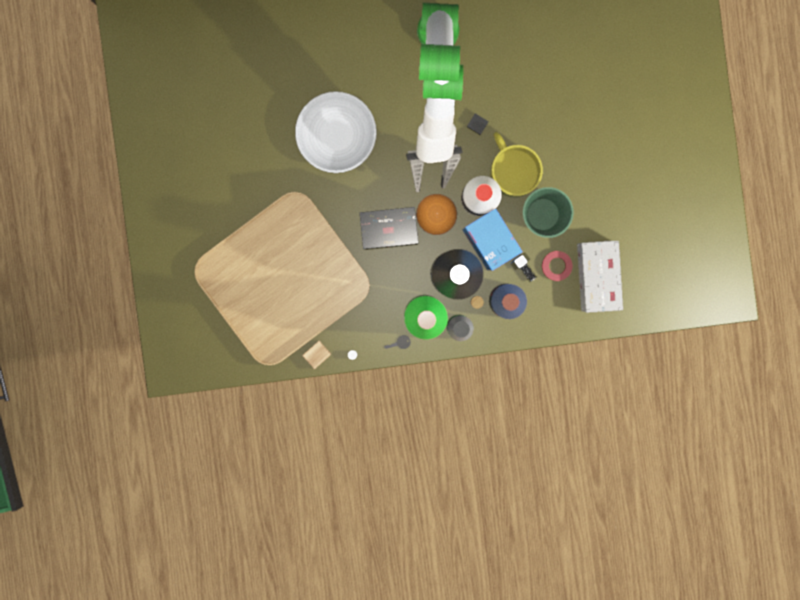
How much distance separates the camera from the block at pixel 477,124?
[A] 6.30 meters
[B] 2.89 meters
B
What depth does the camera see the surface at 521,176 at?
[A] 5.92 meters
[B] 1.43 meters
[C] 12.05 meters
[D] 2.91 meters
D
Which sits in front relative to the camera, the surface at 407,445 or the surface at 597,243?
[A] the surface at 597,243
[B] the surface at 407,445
A
